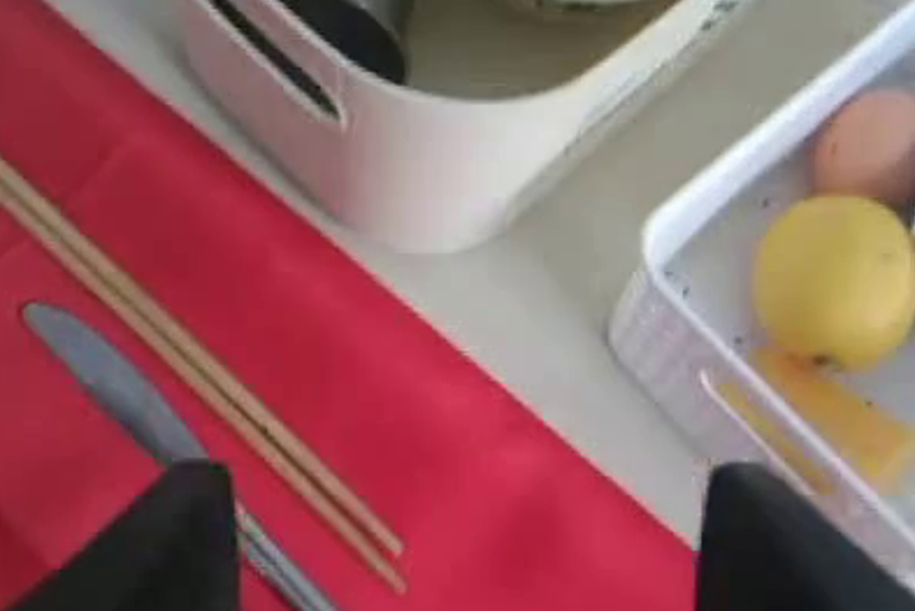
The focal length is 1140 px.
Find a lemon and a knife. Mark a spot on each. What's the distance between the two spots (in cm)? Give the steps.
Lemon: at (837, 284), depth ≈ 38.5 cm
Knife: at (110, 377), depth ≈ 39.4 cm
Gap across the image ≈ 24.9 cm
Depth gap = 39.4 − 38.5 = 0.9 cm
Total distance = √(gap across the image² + depth gap²) = √(24.9² + 0.9²) = 24.9 cm
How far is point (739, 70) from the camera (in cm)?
47.9
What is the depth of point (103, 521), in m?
0.376
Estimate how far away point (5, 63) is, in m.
0.429
